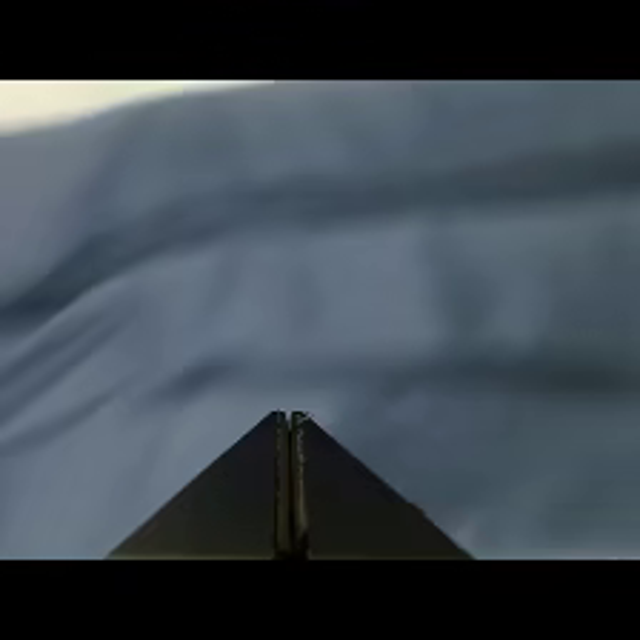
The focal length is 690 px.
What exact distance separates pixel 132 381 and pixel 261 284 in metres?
0.060

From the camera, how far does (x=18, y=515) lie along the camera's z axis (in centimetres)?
22.8

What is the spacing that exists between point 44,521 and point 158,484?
4.1 centimetres

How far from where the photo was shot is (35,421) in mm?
227

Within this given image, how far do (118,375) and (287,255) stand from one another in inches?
3.06

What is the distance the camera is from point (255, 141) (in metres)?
0.251

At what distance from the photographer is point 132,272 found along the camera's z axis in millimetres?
235

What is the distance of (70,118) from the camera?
21.7 centimetres

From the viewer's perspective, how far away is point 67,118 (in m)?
0.217

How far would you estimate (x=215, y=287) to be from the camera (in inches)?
9.92

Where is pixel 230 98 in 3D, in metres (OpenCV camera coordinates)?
(-0.024, -0.083, 0.244)

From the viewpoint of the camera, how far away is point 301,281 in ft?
0.885

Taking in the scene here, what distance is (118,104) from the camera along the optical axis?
0.224 metres

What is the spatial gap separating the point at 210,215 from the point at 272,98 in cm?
5.0

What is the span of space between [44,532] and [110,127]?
138mm

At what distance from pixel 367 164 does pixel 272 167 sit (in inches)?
1.69

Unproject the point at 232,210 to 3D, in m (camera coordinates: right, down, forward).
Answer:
(-0.024, -0.044, 0.250)

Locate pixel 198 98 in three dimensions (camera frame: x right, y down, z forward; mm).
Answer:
(-35, -81, 238)
